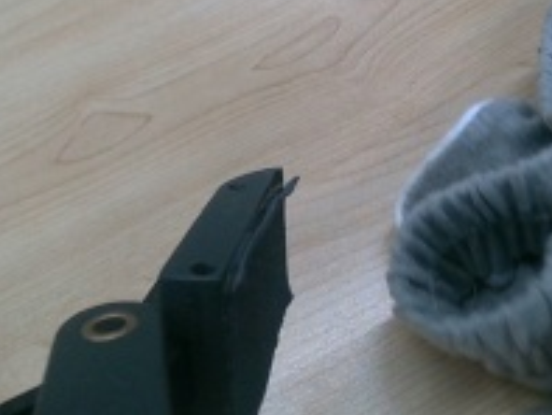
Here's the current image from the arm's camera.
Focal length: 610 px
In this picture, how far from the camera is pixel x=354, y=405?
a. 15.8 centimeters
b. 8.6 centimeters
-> a.
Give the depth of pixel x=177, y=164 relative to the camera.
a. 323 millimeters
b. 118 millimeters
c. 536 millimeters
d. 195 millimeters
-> d.
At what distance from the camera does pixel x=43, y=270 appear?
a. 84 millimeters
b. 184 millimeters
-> b.
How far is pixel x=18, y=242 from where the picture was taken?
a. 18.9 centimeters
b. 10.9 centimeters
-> a.
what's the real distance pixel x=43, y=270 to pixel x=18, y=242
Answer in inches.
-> 0.5 inches
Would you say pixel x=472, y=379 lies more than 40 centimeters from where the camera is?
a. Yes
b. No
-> b.
